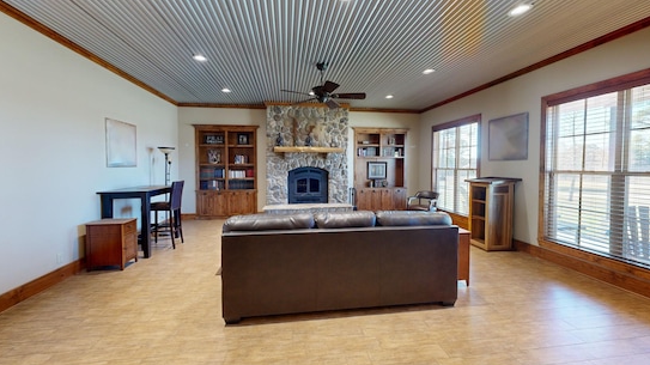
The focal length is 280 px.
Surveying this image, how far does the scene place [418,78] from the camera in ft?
16.1

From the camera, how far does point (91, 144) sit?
3731 mm

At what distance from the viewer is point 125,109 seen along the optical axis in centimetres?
454

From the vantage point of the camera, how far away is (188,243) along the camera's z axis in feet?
16.0

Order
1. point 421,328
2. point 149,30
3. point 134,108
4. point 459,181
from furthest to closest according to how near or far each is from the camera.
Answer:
1. point 459,181
2. point 134,108
3. point 149,30
4. point 421,328

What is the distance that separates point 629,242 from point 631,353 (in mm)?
1706

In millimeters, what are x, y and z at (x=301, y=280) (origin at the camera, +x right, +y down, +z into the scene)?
(-216, 861, 2500)

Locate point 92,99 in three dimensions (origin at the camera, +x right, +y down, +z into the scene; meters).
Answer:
(-3.23, -1.15, 3.77)

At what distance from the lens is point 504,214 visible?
4717 mm

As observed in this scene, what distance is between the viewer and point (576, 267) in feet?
12.3

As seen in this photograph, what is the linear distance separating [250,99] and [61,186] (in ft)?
13.5

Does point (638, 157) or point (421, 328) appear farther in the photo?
point (638, 157)

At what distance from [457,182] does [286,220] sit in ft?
16.5

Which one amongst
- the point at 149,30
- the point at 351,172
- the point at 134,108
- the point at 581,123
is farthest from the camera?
the point at 351,172

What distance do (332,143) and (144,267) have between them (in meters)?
4.81

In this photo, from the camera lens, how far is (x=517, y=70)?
4.48m

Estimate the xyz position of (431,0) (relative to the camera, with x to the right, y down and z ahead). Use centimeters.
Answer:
(97, -167, 253)

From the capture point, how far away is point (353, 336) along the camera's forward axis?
2299mm

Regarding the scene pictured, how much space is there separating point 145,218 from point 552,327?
486cm

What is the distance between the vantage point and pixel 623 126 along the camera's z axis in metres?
3.28

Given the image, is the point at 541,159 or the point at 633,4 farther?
the point at 541,159

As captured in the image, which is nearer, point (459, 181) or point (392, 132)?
point (459, 181)

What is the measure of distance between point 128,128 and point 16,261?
2562 millimetres
